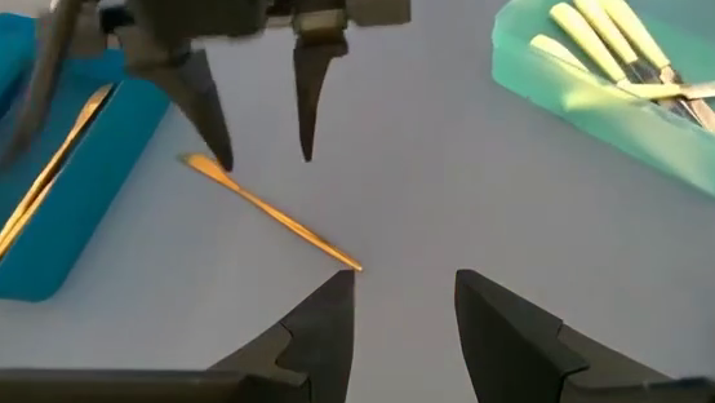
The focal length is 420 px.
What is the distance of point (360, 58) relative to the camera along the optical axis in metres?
0.465

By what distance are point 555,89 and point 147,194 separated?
40.2cm

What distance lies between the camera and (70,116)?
1.489ft

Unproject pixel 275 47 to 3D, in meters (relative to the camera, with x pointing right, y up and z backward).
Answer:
(-0.093, 0.176, -0.482)

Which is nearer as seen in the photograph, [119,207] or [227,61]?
[119,207]

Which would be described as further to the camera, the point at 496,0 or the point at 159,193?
the point at 496,0

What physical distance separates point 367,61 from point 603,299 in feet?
1.078

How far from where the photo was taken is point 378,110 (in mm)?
434

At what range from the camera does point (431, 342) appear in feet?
1.104

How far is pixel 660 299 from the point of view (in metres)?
0.337

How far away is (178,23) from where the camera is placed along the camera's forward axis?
176mm

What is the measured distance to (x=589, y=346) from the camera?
6.5 cm

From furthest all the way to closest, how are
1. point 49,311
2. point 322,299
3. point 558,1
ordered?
point 558,1, point 49,311, point 322,299

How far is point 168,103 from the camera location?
0.455 meters

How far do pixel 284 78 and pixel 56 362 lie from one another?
34.1cm

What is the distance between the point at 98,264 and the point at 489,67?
1.422 ft

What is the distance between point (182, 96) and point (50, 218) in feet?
0.690

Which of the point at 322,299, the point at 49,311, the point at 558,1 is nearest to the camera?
the point at 322,299

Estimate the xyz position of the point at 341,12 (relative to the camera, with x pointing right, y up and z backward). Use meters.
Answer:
(-0.008, 0.097, -0.217)

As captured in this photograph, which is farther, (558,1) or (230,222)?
(558,1)

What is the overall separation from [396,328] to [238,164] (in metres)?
0.221

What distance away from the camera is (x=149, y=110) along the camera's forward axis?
0.425 m

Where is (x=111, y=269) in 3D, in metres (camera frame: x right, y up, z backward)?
(-0.226, -0.062, -0.384)
